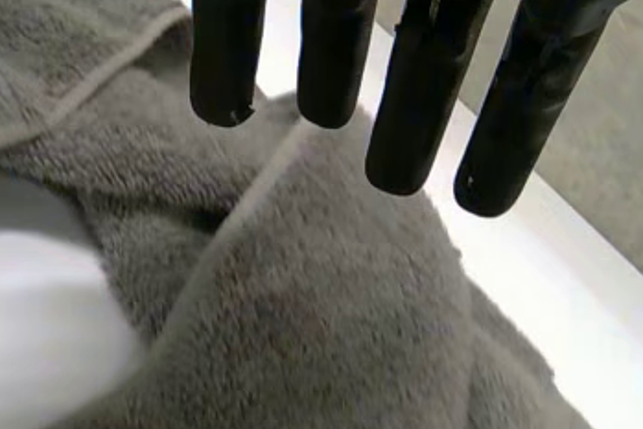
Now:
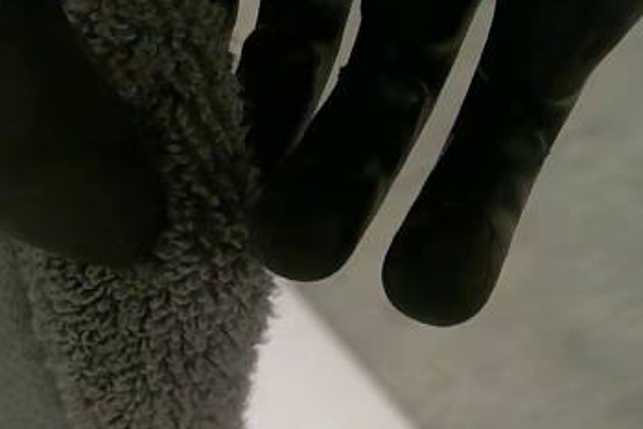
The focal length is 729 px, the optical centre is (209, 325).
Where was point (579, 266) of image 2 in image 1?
out of view
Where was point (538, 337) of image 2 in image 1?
out of view
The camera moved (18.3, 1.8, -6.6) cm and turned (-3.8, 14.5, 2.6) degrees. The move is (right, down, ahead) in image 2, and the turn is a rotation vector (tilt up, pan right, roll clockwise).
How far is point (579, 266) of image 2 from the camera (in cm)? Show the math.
In image 1: out of view, so can't triangulate
Depth ≈ 58.8 cm
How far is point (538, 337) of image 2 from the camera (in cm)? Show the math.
In image 1: out of view, so can't triangulate
Depth ≈ 61.2 cm
